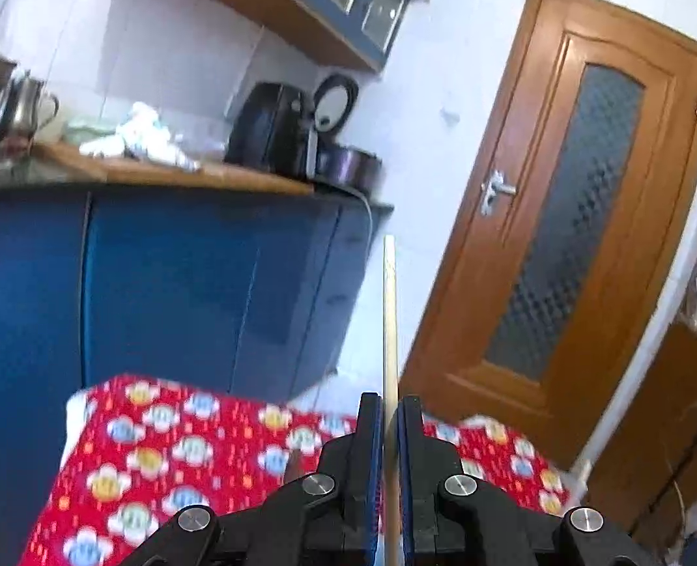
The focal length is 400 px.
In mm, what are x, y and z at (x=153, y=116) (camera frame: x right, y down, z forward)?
(-384, -321, 667)

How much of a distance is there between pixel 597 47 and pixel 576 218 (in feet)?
2.375

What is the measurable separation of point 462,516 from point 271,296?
1038mm

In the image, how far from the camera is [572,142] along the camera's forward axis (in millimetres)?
1269

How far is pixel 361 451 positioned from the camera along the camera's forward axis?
0.311 feet

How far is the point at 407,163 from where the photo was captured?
1.555m

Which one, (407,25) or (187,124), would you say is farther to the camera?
(407,25)

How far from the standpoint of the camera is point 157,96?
3.312 ft

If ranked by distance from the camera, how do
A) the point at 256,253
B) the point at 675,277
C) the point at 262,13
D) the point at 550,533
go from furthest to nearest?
the point at 675,277 → the point at 262,13 → the point at 256,253 → the point at 550,533

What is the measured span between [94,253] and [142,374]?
290mm

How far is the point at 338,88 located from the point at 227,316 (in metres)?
1.012

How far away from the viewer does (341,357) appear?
5.881 feet

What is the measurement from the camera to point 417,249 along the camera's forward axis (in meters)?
1.585

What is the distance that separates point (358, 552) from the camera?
6.4cm

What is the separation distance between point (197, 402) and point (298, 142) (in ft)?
3.079

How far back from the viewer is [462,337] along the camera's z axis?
1.531m

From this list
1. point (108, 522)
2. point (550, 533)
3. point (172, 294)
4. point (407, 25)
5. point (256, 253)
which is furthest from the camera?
point (407, 25)

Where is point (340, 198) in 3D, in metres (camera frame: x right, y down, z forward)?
(-0.027, -0.253, 1.190)

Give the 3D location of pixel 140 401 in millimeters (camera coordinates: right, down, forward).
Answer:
(-236, 128, 394)

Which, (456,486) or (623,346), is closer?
(456,486)

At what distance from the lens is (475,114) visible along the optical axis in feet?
4.649

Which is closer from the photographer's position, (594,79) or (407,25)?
(594,79)

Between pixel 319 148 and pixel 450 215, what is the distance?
1.840 feet
